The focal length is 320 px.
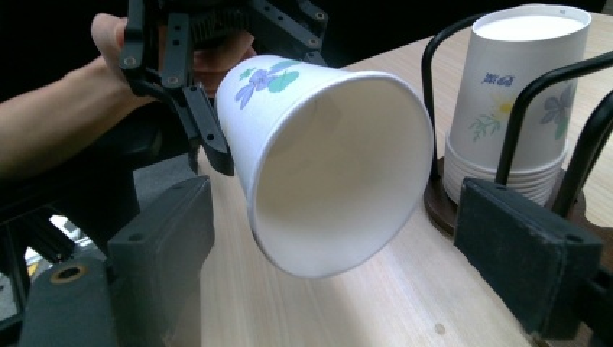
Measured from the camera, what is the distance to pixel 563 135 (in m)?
0.185

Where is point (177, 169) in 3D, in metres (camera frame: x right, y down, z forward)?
(-0.688, -0.016, 1.677)

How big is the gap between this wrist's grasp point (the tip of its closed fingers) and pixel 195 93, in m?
0.076

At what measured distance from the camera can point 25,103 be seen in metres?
0.295

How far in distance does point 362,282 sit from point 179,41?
0.619 ft

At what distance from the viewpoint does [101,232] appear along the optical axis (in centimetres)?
42.5

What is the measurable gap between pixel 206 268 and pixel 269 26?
0.197 m

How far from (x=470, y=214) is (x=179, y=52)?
0.466 feet

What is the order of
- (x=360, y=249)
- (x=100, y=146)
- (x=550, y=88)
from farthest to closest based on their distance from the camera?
(x=100, y=146) → (x=550, y=88) → (x=360, y=249)

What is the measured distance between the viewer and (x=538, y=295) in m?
0.064

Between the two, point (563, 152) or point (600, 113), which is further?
point (563, 152)

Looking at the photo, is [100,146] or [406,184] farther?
[100,146]

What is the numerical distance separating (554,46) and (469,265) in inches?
5.51

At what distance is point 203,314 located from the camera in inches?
9.17

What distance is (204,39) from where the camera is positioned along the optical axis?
7.21 inches

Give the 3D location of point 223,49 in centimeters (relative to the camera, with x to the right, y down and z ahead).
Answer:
(-5.2, -7.8, 19.9)

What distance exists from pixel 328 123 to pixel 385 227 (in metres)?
0.059

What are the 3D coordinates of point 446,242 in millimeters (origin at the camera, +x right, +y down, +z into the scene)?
(104, 51, 232)

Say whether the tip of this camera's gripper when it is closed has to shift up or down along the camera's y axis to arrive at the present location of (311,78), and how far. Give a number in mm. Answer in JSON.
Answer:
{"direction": "up", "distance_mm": 34}

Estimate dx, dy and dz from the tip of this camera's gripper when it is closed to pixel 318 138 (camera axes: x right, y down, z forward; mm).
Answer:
(-2, -24, 47)

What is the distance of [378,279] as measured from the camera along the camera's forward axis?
8.75 inches

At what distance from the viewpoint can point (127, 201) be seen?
42.4 centimetres

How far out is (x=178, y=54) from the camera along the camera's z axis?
15.0 centimetres

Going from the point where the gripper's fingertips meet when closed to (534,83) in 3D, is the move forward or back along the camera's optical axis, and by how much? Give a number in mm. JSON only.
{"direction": "forward", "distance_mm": 32}

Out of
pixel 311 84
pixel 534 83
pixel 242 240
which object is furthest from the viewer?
pixel 242 240

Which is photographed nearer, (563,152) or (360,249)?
(360,249)

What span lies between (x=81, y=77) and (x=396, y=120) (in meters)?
0.296
